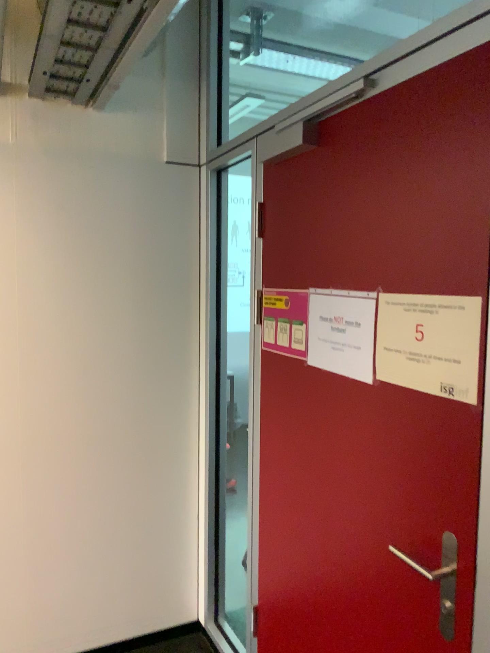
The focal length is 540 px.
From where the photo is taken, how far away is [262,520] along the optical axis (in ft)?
6.31

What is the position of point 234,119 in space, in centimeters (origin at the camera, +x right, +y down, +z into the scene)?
(-4, -92, 250)

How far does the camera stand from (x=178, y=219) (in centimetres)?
236

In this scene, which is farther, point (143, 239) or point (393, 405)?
point (143, 239)

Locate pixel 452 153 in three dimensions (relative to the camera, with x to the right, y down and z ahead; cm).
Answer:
(42, -34, 109)

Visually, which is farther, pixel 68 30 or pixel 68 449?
pixel 68 449

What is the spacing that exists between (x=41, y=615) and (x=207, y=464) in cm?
89

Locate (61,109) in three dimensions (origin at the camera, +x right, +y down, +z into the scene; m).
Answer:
(-0.72, -0.83, 2.13)

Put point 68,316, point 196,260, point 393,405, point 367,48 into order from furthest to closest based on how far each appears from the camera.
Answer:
point 367,48 > point 196,260 > point 68,316 > point 393,405

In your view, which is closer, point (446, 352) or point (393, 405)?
point (446, 352)

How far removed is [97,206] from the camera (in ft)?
7.23

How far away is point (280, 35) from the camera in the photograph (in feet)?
9.94

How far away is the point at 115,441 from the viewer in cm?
230

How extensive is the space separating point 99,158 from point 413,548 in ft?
5.93

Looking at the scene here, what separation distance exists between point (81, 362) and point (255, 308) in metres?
0.79

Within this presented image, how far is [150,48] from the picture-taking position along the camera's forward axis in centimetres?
227

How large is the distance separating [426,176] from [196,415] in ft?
5.20

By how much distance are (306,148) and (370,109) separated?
1.02 feet

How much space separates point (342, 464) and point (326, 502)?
0.15 m

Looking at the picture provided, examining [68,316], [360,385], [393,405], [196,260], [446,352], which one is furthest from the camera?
[196,260]

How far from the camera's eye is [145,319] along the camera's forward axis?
2.33 m

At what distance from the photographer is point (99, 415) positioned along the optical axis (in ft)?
7.43

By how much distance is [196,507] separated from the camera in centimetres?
246
